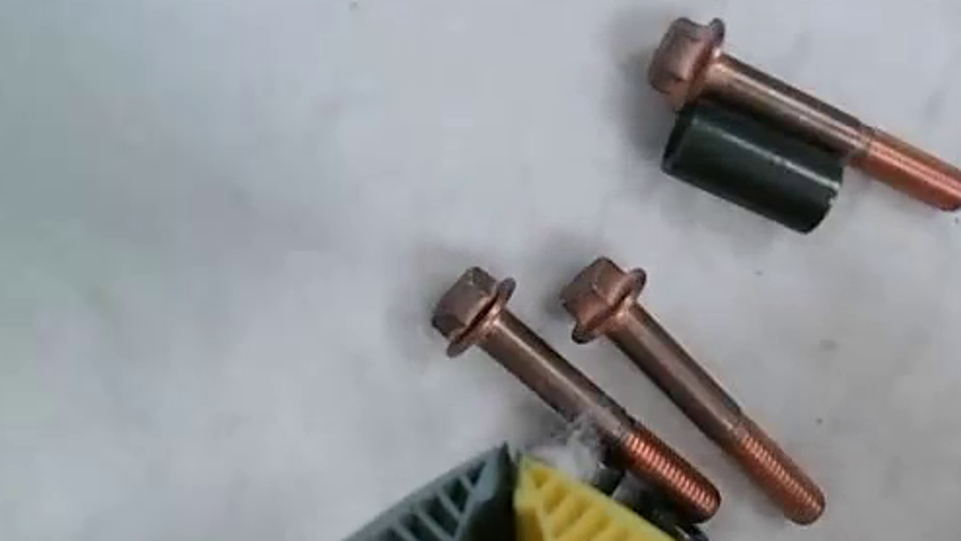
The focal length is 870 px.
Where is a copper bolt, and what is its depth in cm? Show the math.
Pixel: (689, 67)
Endpoints: (662, 41), (910, 196)
Size in pixels = sqrt((910 - 662)**2 + (196 - 41)**2) = 292 px
Real size ~ 6.5 cm
Depth = focal length * real size / size in pixels = 870 * 6.5 / 292 = 19.4 cm
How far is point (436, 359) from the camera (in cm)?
19.3
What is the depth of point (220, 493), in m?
0.191
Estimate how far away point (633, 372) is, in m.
0.196
